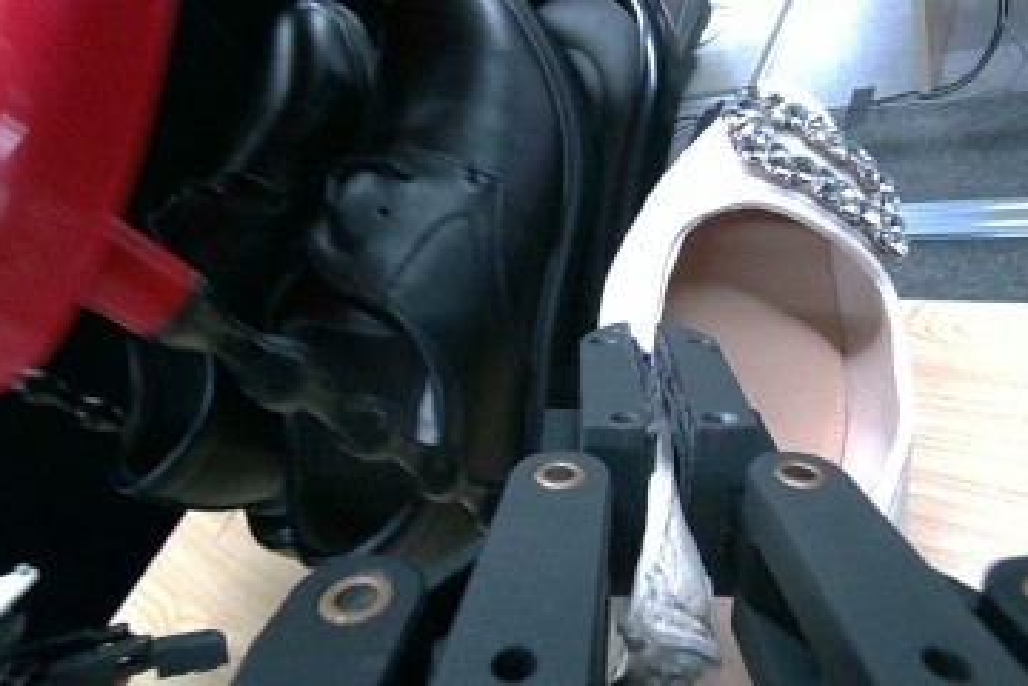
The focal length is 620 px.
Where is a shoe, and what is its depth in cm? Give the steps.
Position in the image: (424, 301)
Edge pixels: (306, 256), (560, 311)
Apparent size = sqrt((560 - 306)^2 + (311 - 256)^2) = 260 px
True size ≈ 9.3 cm
Depth = focal length * true size / apparent size = 620 * 9.3 / 260 = 22.2 cm
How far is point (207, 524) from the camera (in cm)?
56.7
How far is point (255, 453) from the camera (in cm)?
29.0
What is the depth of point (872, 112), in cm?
140.7
